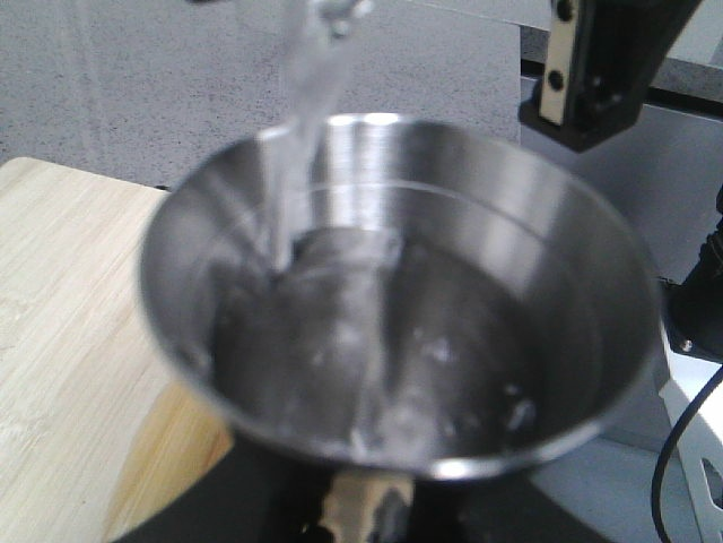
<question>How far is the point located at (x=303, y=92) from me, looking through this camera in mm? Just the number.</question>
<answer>124</answer>
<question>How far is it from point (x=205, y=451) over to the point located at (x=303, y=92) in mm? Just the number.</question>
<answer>149</answer>
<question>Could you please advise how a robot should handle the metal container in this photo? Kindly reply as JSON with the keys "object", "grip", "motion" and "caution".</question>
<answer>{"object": "round metal container", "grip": "hold it firmly and steadily from the outside", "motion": "keep it upright and move it slowly", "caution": "avoid tilting it, as it seems to have liquid in it that could spill"}</answer>
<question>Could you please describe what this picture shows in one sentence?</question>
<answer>A shiny metal bowl or cup with what looks like clear liquid pouring into it is seen up close, with dark gripper parts at the edges, a pale wooden board to the left and a speckled grey surface behind.</answer>
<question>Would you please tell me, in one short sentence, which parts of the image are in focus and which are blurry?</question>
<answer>The metal container up close is blurry, while the wooden board and speckled grey surface behind it look sharper.</answer>
